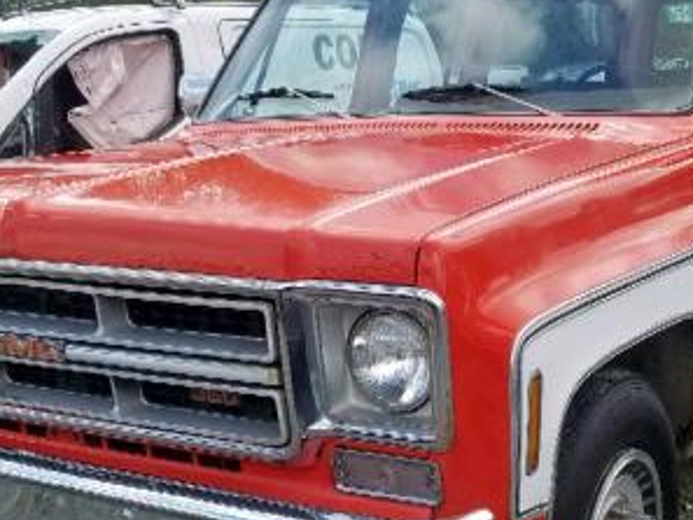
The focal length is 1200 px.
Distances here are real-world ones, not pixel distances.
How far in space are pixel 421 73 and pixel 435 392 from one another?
1.75m

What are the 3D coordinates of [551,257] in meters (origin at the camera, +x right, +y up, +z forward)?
(0.45, 0.00, 2.63)

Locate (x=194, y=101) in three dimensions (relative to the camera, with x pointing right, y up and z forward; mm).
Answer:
(-567, 588, 4559)

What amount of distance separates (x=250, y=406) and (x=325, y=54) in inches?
75.8

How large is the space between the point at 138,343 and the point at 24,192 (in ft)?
1.91

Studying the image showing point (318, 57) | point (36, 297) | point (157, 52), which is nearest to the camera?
point (36, 297)

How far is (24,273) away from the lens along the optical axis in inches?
110

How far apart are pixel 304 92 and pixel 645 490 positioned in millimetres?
1771

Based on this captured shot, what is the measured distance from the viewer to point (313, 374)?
2.42 metres

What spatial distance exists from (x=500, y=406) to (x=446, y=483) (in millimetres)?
187

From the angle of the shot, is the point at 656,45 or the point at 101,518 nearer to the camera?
the point at 101,518

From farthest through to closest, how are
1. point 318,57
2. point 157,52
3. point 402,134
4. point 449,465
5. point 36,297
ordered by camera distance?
point 157,52 > point 318,57 > point 402,134 > point 36,297 > point 449,465

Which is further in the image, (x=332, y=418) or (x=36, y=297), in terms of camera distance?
(x=36, y=297)

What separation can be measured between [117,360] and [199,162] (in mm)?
792

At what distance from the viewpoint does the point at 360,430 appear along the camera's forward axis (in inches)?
94.1

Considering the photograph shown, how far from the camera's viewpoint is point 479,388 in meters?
2.34

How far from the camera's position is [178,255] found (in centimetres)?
253

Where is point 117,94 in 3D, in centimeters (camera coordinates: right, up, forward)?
(-130, 93, 692)

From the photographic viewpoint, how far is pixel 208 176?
3.04 metres

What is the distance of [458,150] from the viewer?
3.15 meters

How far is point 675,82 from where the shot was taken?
139 inches

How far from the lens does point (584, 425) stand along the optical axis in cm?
279
